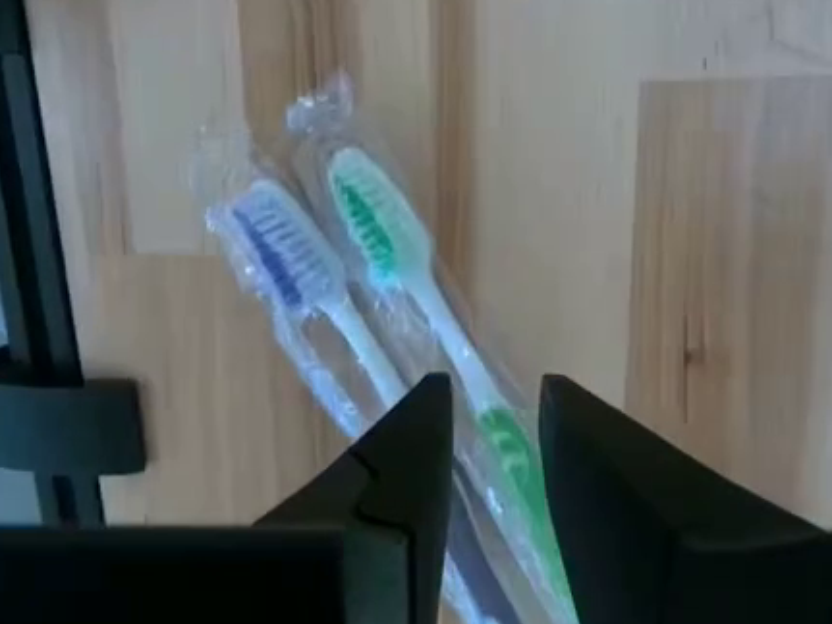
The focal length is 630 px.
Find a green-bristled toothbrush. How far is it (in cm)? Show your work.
Position in the image: (387, 230)
Edges: (344, 147), (568, 595)
Apparent size = sqrt((568 - 344)^2 + (595 - 147)^2) = 501 px
Physical size ≈ 11.9 cm
Depth = focal length * physical size / apparent size = 630 * 11.9 / 501 = 15.0 cm
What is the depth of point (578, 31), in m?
0.126
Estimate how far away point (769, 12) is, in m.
0.119
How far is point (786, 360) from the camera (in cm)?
13.4
